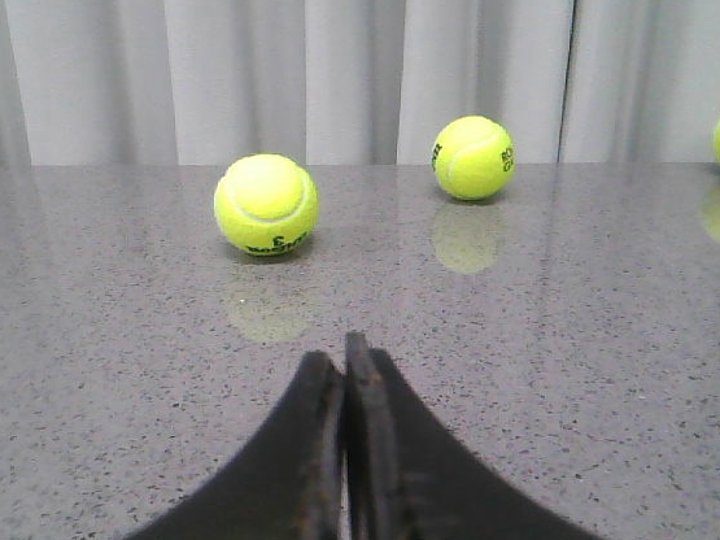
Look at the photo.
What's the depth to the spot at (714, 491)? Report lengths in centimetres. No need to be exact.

22 centimetres

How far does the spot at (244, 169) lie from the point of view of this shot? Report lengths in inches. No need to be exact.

16 inches

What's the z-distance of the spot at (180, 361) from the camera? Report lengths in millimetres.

304 millimetres

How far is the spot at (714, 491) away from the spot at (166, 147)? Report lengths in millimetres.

578 millimetres

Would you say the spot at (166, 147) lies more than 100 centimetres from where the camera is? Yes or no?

no

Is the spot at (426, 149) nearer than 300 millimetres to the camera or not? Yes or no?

no

